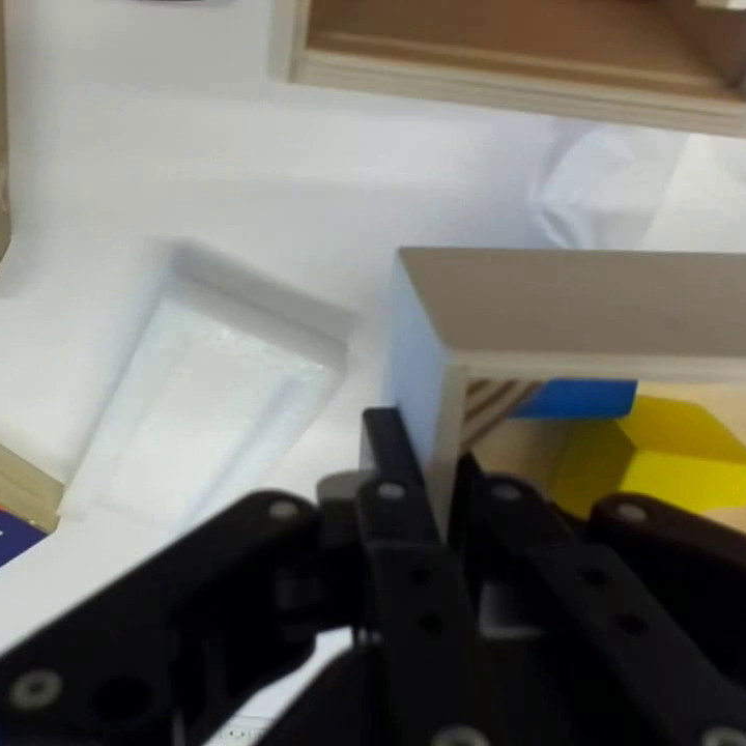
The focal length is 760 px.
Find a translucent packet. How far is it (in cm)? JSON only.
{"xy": [197, 404], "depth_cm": 47.8}
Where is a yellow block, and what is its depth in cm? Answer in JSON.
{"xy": [684, 460], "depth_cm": 16.8}
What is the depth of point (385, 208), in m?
0.396
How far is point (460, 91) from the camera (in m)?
0.209
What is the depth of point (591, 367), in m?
0.126
